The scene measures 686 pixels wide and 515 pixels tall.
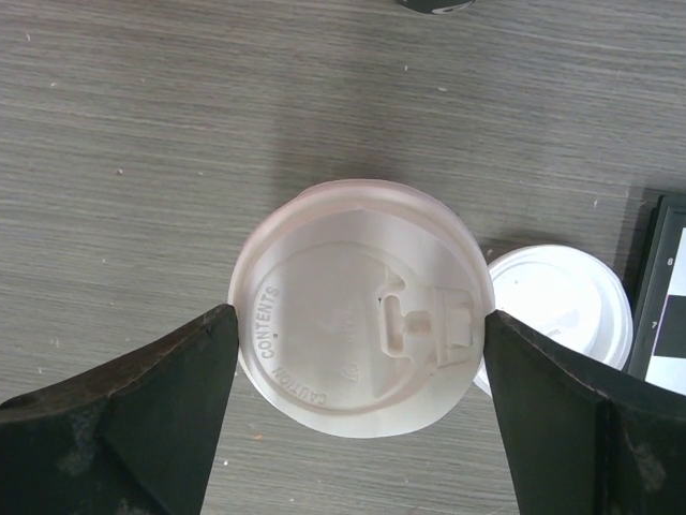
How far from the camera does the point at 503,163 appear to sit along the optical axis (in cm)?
24.5

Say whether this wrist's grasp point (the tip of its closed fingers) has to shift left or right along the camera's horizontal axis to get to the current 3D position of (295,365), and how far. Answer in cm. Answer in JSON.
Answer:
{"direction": "left", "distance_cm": 2.1}

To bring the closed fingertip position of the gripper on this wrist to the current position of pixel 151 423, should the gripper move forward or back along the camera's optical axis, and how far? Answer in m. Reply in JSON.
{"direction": "back", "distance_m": 0.057}

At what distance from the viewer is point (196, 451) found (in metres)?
0.115

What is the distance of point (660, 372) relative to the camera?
0.801ft

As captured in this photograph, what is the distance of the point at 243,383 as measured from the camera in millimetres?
286

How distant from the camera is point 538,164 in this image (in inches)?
9.60

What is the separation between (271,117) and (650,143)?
7.94 inches

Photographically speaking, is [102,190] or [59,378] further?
[59,378]

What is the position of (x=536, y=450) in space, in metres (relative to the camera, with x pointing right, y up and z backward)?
(0.044, -0.043, -0.101)

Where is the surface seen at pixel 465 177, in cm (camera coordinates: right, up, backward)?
(6.7, 4.3, -24.8)

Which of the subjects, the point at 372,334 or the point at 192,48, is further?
the point at 192,48

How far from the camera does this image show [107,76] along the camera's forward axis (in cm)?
25.0

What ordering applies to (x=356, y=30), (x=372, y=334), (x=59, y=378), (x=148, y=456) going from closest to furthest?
(x=148, y=456), (x=372, y=334), (x=356, y=30), (x=59, y=378)

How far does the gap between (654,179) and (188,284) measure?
10.50 inches

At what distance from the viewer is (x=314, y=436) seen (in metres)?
0.291

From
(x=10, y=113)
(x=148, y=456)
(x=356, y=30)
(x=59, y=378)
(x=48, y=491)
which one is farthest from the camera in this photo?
(x=59, y=378)

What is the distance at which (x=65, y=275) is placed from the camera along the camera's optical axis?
27.7 cm

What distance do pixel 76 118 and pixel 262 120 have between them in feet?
0.328

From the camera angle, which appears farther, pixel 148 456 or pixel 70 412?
pixel 148 456

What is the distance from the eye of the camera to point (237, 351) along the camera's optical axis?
15.2 cm

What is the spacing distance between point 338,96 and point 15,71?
170 millimetres

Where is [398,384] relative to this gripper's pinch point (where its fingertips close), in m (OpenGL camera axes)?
(0.013, -0.022, -0.002)

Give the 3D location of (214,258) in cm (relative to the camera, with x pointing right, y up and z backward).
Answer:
(-7.2, 0.0, -26.9)

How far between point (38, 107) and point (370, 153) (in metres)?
0.180

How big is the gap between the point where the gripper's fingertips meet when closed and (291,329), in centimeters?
2.2

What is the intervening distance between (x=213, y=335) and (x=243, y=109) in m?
0.157
